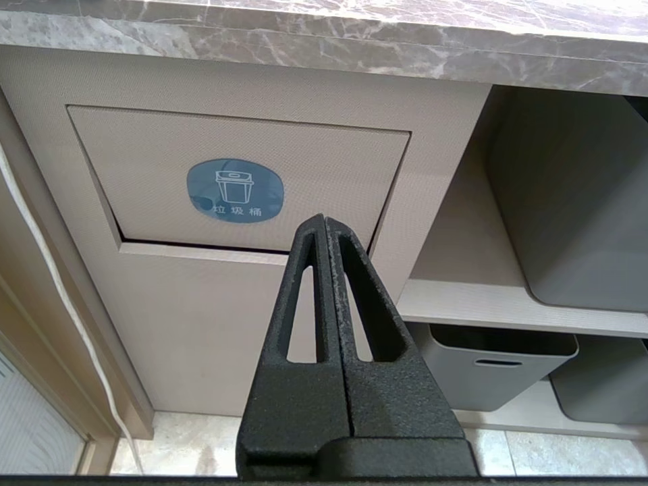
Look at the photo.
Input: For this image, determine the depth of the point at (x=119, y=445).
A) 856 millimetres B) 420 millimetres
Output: A
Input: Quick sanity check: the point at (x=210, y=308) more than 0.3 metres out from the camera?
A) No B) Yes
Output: B
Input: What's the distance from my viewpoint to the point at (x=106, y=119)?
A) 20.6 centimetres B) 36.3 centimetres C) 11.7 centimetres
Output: B
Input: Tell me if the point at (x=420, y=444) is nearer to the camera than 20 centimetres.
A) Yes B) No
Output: A
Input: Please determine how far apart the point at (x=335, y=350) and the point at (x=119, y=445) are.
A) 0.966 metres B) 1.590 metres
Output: A
